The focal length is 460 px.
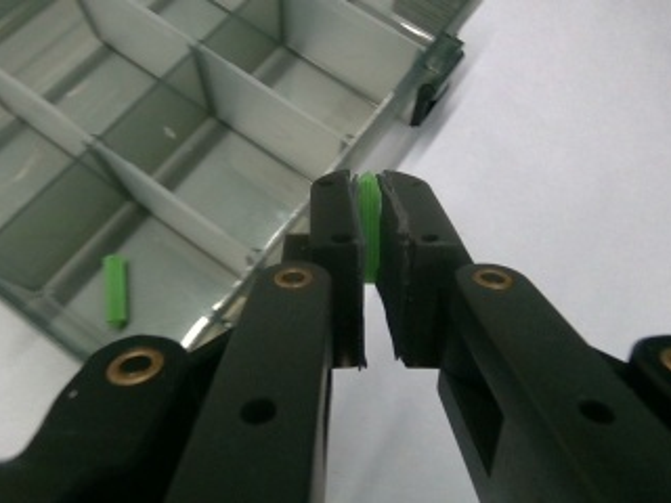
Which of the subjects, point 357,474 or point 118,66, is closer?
point 357,474

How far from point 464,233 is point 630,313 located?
2.88 inches

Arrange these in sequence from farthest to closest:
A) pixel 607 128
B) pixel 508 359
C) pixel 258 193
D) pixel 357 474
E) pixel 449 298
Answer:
pixel 607 128
pixel 258 193
pixel 357 474
pixel 449 298
pixel 508 359

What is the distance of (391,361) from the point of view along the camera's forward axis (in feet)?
0.541

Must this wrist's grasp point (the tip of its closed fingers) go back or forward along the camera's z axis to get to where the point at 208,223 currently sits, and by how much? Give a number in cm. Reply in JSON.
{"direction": "forward", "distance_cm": 2.7}

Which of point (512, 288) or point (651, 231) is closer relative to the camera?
point (512, 288)

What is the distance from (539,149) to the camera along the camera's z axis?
20.1 centimetres

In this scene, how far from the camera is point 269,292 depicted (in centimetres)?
7.6

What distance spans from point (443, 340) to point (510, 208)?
121 mm

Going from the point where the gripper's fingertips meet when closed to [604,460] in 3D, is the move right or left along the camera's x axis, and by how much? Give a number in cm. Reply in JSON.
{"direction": "right", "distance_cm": 2.2}

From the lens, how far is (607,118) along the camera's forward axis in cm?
21.1

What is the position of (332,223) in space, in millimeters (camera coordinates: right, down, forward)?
(-1, -6, 91)

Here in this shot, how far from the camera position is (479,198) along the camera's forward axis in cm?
19.0

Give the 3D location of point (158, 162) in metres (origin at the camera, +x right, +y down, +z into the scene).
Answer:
(-0.068, -0.034, 0.175)

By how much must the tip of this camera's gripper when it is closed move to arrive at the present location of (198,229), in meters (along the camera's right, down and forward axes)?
(-0.050, -0.002, 0.039)

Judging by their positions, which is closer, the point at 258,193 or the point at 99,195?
the point at 99,195

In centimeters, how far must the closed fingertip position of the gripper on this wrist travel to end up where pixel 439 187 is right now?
9.4

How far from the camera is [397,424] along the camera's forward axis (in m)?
0.158

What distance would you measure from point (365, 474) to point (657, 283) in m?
0.141

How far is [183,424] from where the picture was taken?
0.204ft

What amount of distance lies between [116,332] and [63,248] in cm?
3.4

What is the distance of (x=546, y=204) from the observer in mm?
192

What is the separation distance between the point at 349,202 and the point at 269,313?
0.037 meters

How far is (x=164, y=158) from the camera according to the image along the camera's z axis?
0.583 feet

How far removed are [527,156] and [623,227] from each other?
0.166ft

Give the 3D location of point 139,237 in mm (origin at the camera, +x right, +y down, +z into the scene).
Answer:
(-74, -5, 171)

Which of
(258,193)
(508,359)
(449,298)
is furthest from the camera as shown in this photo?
(258,193)
